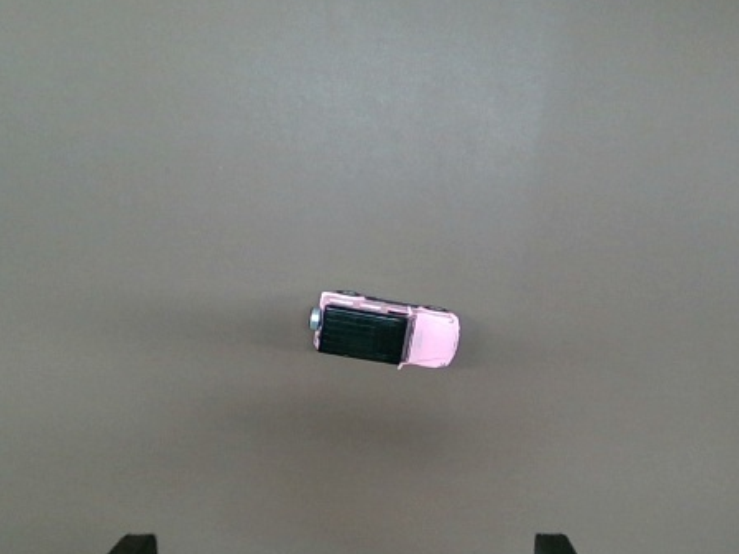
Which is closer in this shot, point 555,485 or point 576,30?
point 576,30

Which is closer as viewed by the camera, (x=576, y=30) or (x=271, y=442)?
(x=576, y=30)

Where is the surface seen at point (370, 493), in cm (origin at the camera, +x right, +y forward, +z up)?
(0.1, 60.6, -20.9)

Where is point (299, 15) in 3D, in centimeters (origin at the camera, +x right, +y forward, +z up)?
(-5.9, 55.3, 22.1)

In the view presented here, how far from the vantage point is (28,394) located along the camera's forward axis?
0.593 metres

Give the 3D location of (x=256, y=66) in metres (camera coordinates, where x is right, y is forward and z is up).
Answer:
(-0.096, 0.558, 0.180)

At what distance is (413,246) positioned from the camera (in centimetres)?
57.8

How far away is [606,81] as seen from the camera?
55.9 centimetres

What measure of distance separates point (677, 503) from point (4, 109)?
719mm

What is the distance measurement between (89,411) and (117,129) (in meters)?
0.258

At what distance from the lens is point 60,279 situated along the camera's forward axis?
1.905ft

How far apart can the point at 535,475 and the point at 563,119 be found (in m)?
0.333

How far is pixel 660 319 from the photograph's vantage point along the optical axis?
58.5cm

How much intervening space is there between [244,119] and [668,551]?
22.82 inches

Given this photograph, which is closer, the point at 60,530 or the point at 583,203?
the point at 583,203

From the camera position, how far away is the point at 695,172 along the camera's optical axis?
569 millimetres

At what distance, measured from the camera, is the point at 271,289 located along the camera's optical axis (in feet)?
1.910

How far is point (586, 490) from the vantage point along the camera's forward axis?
0.605 metres

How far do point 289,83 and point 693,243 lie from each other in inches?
15.37

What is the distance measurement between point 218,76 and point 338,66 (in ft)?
0.340

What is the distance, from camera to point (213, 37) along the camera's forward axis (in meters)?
0.556
